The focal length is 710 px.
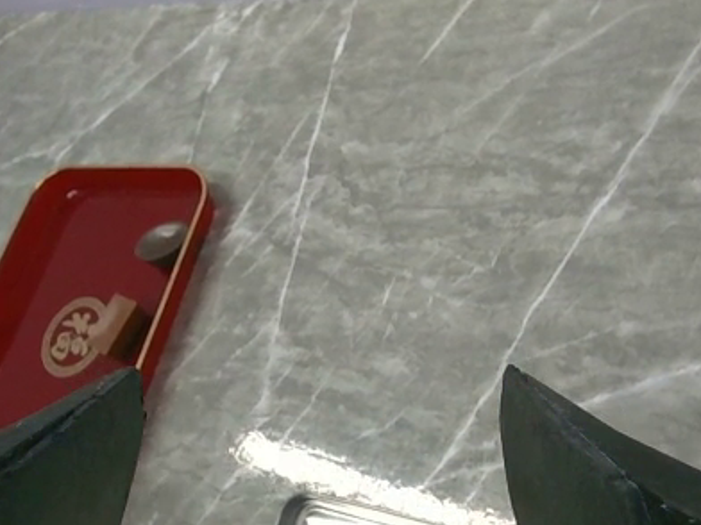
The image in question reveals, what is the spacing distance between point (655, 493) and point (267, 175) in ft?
1.286

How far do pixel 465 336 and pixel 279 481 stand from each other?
118mm

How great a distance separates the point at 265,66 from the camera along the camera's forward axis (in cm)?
50.5

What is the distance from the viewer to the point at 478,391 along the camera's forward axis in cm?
33.0

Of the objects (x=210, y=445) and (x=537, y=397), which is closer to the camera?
(x=537, y=397)

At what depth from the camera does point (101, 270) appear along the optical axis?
47.5 cm

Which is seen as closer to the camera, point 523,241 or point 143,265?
point 523,241

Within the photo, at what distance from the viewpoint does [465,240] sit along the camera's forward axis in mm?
371

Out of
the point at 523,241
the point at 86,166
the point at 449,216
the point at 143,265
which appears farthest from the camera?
the point at 86,166

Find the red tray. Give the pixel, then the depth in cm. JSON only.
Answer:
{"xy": [24, 349], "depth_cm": 47.0}

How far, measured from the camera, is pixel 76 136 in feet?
1.842

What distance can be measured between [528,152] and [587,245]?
6.7cm

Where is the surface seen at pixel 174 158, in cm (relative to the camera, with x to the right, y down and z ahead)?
(-12.5, -7.3, 49.9)

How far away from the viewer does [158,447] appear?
0.389 meters

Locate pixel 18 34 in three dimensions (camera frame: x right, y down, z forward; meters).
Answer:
(-0.320, -0.219, 0.682)

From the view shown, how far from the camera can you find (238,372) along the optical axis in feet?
1.280

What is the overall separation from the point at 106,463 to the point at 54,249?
423 mm

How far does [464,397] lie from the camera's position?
13.02 inches
